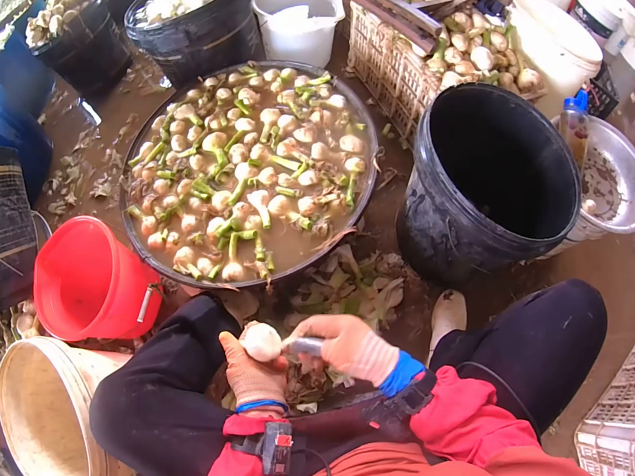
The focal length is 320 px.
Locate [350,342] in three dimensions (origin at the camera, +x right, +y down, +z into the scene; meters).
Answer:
(0.041, 0.125, 0.367)

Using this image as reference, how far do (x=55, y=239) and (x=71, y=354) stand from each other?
1.097ft

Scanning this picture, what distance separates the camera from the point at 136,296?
1.894 ft

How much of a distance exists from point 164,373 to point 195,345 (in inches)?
3.47

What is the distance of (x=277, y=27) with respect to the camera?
75.9 centimetres

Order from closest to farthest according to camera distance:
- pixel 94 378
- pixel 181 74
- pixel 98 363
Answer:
pixel 94 378, pixel 98 363, pixel 181 74

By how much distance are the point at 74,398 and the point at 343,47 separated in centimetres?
124.2

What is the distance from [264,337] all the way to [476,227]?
1.088 feet

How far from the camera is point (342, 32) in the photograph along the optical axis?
104.5cm

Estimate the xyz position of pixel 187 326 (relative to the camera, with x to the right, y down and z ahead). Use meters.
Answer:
(-0.209, 0.144, 0.474)

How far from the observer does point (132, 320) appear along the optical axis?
0.542 meters

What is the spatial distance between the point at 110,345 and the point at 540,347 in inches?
36.48

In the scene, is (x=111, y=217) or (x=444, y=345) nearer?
(x=444, y=345)

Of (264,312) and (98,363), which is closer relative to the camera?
(98,363)

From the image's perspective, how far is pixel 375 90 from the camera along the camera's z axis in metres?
0.909

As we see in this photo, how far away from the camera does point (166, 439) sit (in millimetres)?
311

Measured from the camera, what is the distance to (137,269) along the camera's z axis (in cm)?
59.6

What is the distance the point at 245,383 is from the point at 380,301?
384 mm

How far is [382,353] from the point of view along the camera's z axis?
0.364m

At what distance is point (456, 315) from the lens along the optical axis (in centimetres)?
67.2

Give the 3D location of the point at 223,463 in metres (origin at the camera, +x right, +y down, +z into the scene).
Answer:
(-0.111, 0.286, 0.316)

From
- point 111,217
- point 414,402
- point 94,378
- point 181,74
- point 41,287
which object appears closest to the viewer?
point 414,402

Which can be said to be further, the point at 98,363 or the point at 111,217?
the point at 111,217
